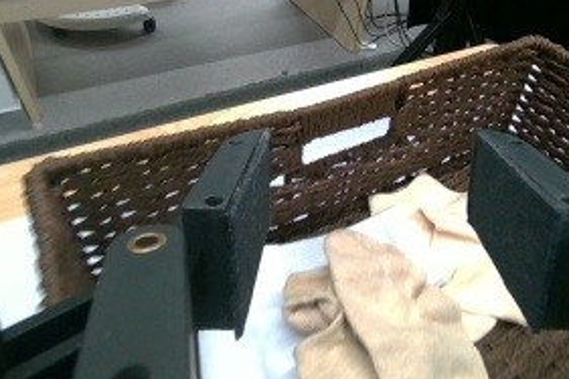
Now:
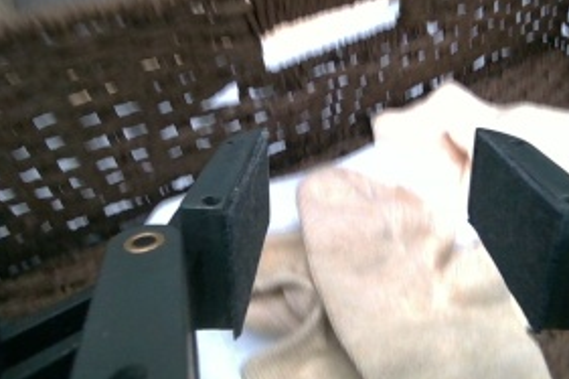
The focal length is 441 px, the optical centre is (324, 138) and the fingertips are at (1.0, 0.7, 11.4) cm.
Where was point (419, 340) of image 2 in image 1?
[401, 334]
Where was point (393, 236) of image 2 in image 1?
[385, 275]
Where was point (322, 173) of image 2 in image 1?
[339, 233]
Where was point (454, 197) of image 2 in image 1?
[425, 254]
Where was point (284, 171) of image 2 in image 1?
[309, 234]
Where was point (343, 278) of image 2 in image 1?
[355, 297]
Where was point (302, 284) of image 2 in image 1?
[330, 299]
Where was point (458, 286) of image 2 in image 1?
[426, 309]
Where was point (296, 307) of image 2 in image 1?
[327, 312]
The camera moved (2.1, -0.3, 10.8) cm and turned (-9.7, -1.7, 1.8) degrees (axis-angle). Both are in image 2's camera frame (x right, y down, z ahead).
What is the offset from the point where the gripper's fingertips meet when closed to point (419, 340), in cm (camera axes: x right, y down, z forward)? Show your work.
Match in image 1: (401, 334)
Lens distortion: small
Corrected for the turn = (401, 334) rotated by (9.7, 1.7, -1.8) degrees = (414, 248)
Shift in y = 248 - 340 = -92 px
Pixels from centre = 248 - 138 = 110 px
Depth = (focal length × move down - pixels from centre × move ahead) / shift = (441 × (-0.3) - 110 × 10.8) / (-92) = (-132.3 - 1188) / (-92) = -1320.3 / (-92) = 14.4 cm
Right of the camera = (x - centre x) × depth / focal length = (419 - 324) × 14.4 / 441 = 3.1 cm
Down from the camera = (y - centre y) × depth / focal length = (340 - 138) × 14.4 / 441 = 6.6 cm
From the fingertips = (right, down, depth) - fingertips = (3.1, 6.6, 14.4) - (1.0, 0.7, 11.4) = (2.1, 5.9, 3.0) cm
Would the fingertips close on that exact spot? no
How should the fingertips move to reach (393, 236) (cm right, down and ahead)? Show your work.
Match in image 1: (385, 275)
Lens distortion: small
Corrected for the turn = (385, 275) rotated by (9.7, 1.7, -1.8) degrees = (399, 195)
Shift in y = 195 - 236 = -41 px
Pixels from centre = 195 - 138 = 57 px
Depth = (focal length × move down - pixels from centre × move ahead) / shift = (441 × (-0.3) - 57 × 10.8) / (-41) = (-132.3 - 615.6) / (-41) = -747.9 / (-41) = 18.2 cm
Right of the camera = (x - centre x) × depth / focal length = (393 - 324) × 18.2 / 441 = 2.8 cm
Down from the camera = (y - centre y) × depth / focal length = (236 - 138) × 18.2 / 441 = 4.0 cm
From the fingertips = (right, down, depth) - fingertips = (2.8, 4.0, 18.2) - (1.0, 0.7, 11.4) = (1.8, 3.3, 6.8) cm
Would the fingertips close on that exact spot? no
